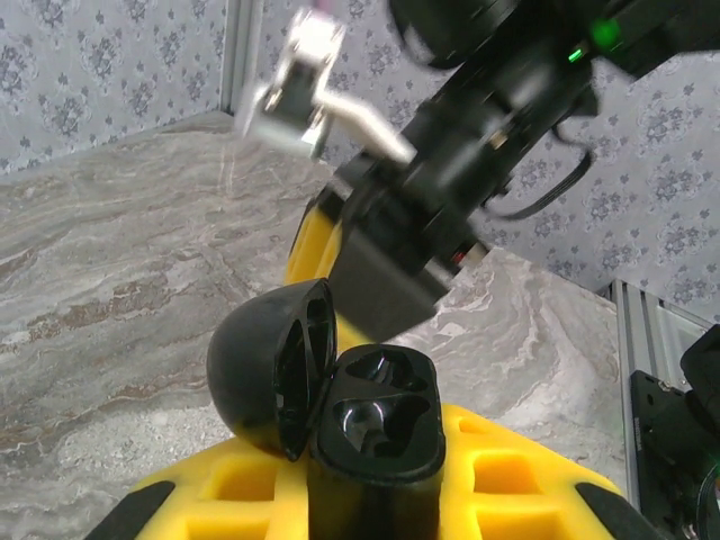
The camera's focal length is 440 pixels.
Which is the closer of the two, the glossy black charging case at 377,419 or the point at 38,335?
the glossy black charging case at 377,419
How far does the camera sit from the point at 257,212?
566mm
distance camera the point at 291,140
189mm
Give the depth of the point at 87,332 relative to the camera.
368mm
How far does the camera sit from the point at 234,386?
61mm
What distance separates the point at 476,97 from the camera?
209mm
